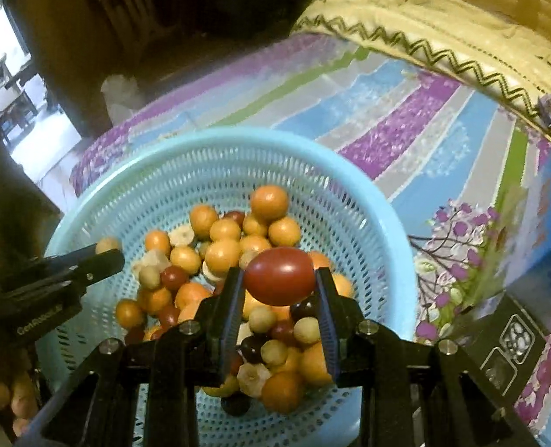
Query: Looking at this photo, what's the depth of the surface at column 206, row 148 (cm)? Just the number.
Result: 30.7
Query: Please tell me the depth of the surface at column 336, row 239 as seen from the camera. Give it in cm. Just the number.
Result: 28.4
Query: I want to know how far the surface at column 50, row 155 is from the camera. Give it in cm. Just the number.
Result: 161.5
Query: Please determine whether the surface at column 405, row 66 is closer to the camera than the surface at column 461, row 148. Yes or no?
Result: No.
Query: Guess how far the surface at column 275, row 1 is from the lens. Give it in cm. Just the number.
Result: 88.7
Query: Please tell me the depth of the surface at column 351, row 207 as seen from the camera. Give it in cm. Just the number.
Result: 24.9
